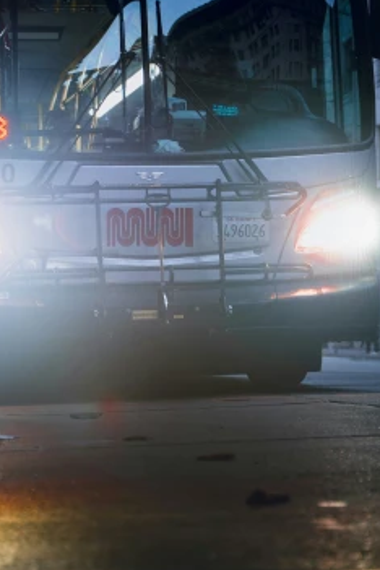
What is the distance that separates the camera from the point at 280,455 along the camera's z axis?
20.8ft

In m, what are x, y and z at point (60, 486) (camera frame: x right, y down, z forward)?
(-0.44, 0.69, 5.41)

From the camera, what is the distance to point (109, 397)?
36.3 ft

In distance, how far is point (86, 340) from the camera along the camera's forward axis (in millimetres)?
10531

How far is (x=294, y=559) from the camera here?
3.90m

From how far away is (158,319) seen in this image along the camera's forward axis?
1052 centimetres

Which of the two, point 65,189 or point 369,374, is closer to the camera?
point 65,189

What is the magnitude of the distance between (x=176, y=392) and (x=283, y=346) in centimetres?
87

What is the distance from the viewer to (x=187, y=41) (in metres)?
10.7

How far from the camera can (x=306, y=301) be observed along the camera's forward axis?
10700 mm

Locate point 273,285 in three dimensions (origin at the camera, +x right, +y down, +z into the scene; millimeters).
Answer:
(561, 0, 10658)

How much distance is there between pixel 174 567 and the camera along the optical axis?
12.6 feet

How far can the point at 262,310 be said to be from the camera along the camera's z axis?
10625 millimetres

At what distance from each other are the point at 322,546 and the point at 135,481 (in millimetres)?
1562

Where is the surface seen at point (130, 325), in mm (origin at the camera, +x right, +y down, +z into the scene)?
(-391, 268, 10497)

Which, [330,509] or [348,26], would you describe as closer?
[330,509]

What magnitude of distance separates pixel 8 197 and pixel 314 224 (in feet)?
6.77

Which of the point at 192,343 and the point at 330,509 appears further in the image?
the point at 192,343

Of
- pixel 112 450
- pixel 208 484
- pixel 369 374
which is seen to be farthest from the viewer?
pixel 369 374

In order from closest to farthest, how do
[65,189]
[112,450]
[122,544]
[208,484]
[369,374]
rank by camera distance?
1. [122,544]
2. [208,484]
3. [112,450]
4. [65,189]
5. [369,374]

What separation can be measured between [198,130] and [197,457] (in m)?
4.69

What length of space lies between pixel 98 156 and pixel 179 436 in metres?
3.59

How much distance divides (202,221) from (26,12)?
1803 mm
